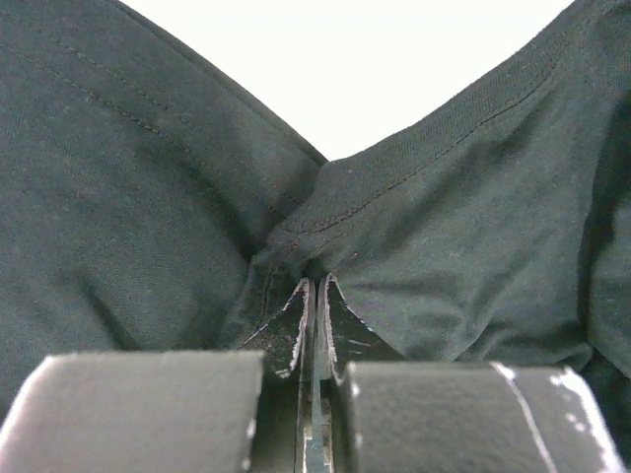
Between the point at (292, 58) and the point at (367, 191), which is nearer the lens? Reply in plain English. Of the point at (367, 191) and the point at (292, 58), nearest the camera position is the point at (292, 58).
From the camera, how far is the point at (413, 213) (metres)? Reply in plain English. From the viewpoint of this photo, the point at (413, 213) is 0.144 m away.
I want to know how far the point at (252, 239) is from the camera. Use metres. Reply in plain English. The point at (252, 239) appears at a camera distance of 0.135 m.
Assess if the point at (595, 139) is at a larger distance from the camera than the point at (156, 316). yes
